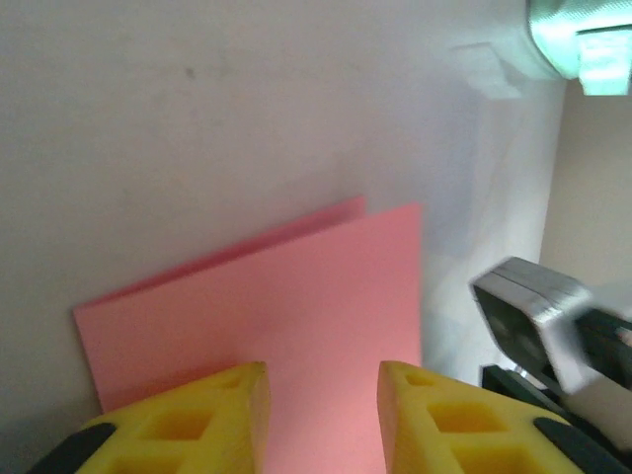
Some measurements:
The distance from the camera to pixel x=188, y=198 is 8.6cm.
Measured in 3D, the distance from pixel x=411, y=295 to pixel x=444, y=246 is 4.7cm.
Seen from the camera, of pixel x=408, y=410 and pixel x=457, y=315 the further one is pixel x=457, y=315.
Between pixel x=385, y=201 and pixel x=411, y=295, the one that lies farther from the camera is pixel x=411, y=295.
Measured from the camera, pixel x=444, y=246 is 21.9cm away.
